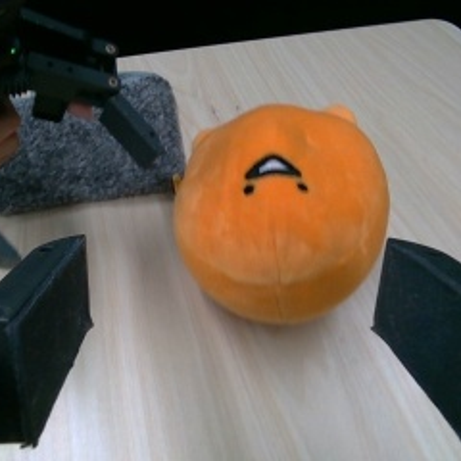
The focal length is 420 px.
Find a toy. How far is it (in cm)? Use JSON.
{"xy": [283, 214], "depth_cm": 19.3}
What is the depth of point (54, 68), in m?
0.21
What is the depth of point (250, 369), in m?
0.25
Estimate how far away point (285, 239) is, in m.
0.19
